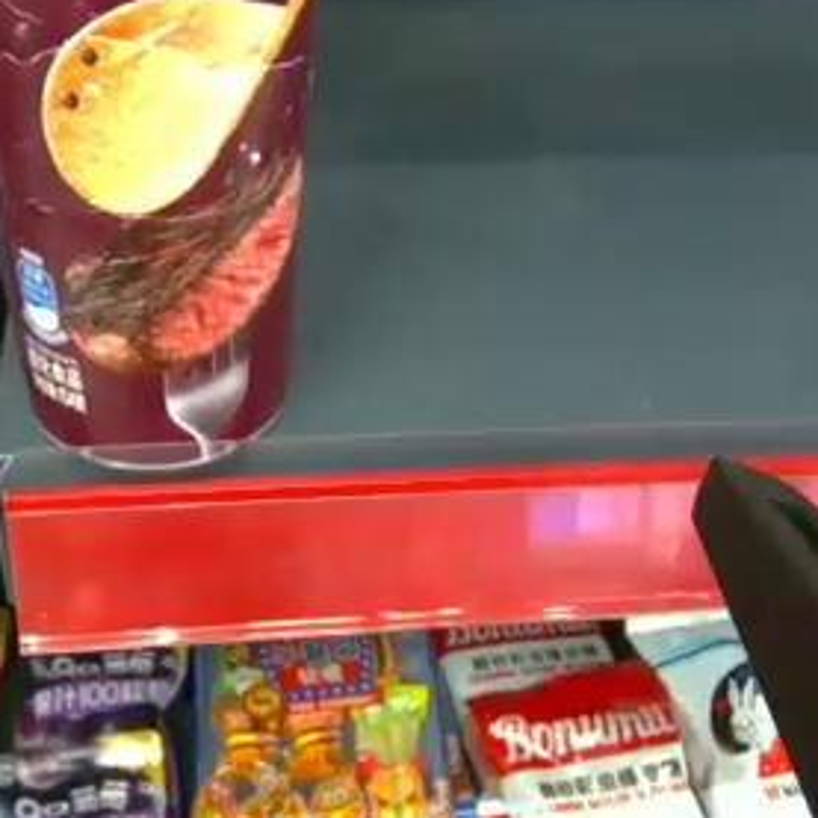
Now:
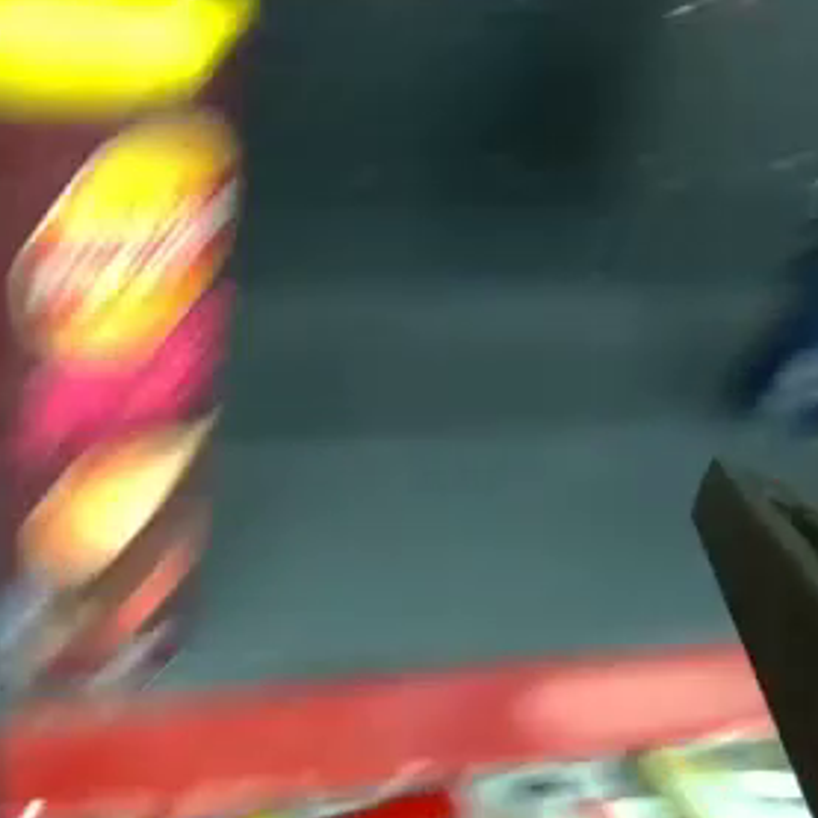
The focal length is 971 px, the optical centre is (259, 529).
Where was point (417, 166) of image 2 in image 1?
out of view
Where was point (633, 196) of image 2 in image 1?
out of view
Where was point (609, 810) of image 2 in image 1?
out of view
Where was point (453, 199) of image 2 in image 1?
out of view
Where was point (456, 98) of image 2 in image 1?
out of view
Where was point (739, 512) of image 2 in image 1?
on the gripper
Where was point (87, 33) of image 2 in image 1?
out of view
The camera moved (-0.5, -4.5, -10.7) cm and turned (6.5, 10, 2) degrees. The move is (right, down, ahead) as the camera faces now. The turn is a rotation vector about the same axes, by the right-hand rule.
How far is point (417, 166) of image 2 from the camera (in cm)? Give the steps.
Match in image 1: out of view, so can't triangulate
Depth ≈ 55.2 cm
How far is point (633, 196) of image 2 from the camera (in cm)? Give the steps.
Match in image 1: out of view, so can't triangulate
Depth ≈ 60.5 cm
